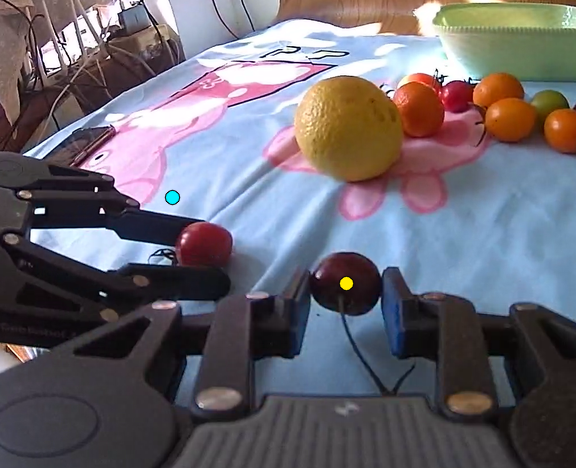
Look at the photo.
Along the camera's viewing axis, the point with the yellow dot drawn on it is 13.9 centimeters out.
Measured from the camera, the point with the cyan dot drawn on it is 30.1 centimeters away.
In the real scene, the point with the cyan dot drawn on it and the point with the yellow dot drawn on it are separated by 19.7 centimeters, point to point.
